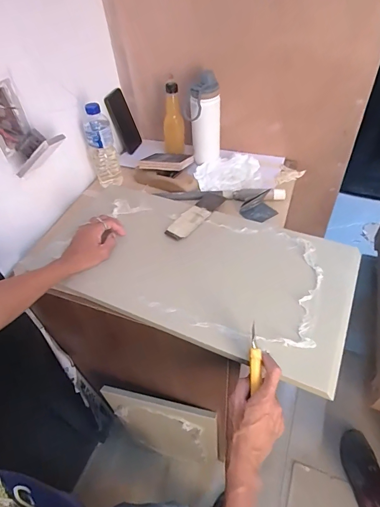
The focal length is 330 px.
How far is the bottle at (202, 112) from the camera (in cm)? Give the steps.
Edge pixels: (202, 70), (202, 163)
True size ≈ 24.7 cm
Size in the image = 163 - 70 = 93 px
Distance = focal length × true size / size in the image = 330 × 24.7 / 93 = 87.6 cm
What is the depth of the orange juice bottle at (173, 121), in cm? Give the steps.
Edge pixels: (174, 81), (174, 153)
True size ≈ 20.7 cm
Size in the image = 153 - 81 = 72 px
Distance = focal length × true size / size in the image = 330 × 20.7 / 72 = 94.9 cm
